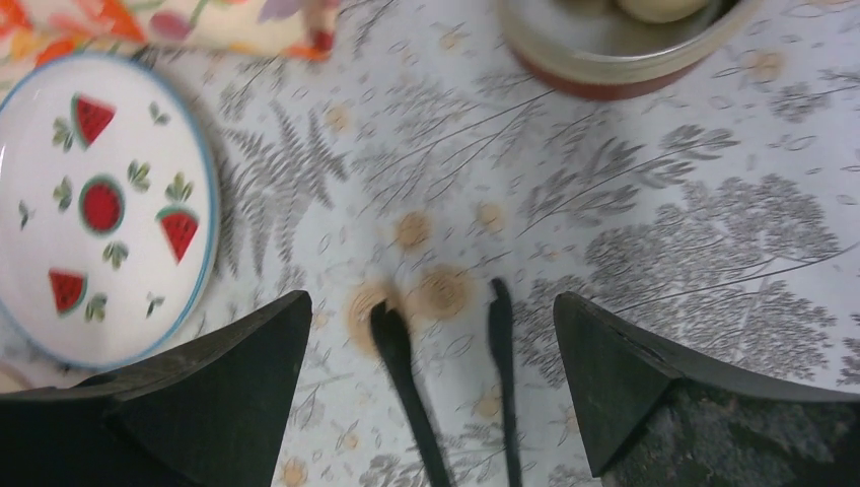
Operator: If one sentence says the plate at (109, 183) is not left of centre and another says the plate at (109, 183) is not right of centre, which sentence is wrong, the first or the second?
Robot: the first
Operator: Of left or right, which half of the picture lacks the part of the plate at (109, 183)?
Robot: right
